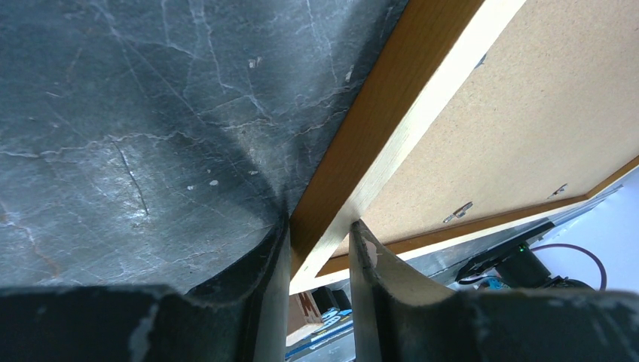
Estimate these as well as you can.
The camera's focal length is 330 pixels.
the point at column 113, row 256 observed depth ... 11.4cm
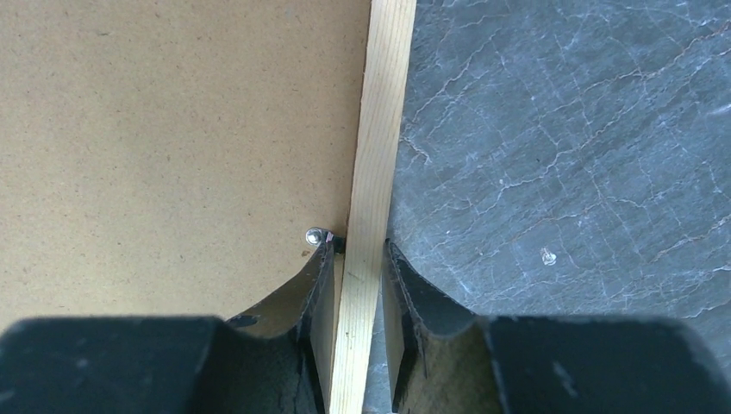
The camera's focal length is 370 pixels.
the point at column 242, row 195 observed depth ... 14.6cm
